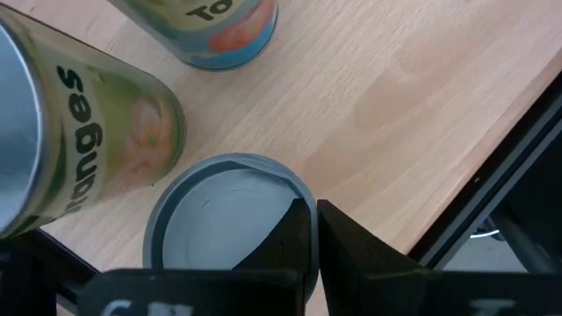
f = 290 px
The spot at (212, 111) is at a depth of 0.161 metres.
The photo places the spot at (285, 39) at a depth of 0.158 metres.
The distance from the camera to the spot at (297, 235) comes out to 0.075 metres.
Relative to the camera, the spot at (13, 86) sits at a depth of 0.061 metres.
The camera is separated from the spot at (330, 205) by 0.100 metres.
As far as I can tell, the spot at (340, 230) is 0.078 metres from the camera.
